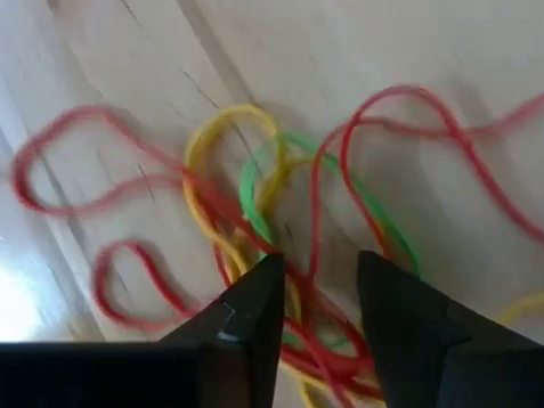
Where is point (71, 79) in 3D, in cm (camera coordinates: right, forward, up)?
(-7.6, 14.5, 4.7)

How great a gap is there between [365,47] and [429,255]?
0.211ft

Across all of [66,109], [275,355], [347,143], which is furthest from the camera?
[66,109]

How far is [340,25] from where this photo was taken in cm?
11.2

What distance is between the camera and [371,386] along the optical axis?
105 millimetres

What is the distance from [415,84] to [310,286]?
0.07 meters

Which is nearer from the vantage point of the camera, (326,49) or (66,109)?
(326,49)

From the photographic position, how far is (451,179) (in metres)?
0.10

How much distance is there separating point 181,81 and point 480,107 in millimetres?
95

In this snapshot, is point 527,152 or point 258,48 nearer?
point 527,152

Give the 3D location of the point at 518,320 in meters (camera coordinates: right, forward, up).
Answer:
(0.066, 0.094, -0.031)

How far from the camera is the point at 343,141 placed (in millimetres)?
111

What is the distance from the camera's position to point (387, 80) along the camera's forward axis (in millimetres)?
107

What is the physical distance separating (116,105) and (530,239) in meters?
0.14

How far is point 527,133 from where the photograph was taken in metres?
0.10

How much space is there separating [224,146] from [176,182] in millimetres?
21

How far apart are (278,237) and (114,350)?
0.08m

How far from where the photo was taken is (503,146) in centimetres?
9.6

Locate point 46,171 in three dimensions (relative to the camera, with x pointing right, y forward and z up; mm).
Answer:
(-87, 148, 13)

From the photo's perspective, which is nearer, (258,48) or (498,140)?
(498,140)

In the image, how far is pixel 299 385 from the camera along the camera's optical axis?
0.372 feet

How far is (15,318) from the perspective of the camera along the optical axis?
0.497 ft

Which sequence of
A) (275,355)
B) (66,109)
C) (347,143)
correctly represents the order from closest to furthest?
(275,355), (347,143), (66,109)
